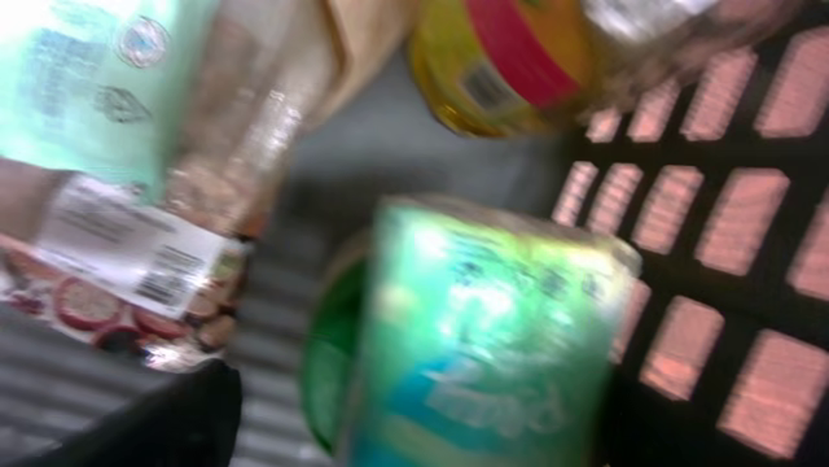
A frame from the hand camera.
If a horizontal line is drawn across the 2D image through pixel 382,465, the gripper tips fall above it.
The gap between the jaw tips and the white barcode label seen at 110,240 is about 10.7 centimetres.
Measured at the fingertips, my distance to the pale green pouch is 11.2 centimetres.
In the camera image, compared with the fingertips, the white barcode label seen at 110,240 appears higher.
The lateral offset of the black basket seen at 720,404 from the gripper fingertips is 6.8 centimetres to the right.
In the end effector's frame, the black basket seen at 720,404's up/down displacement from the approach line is 0.2 centimetres down.
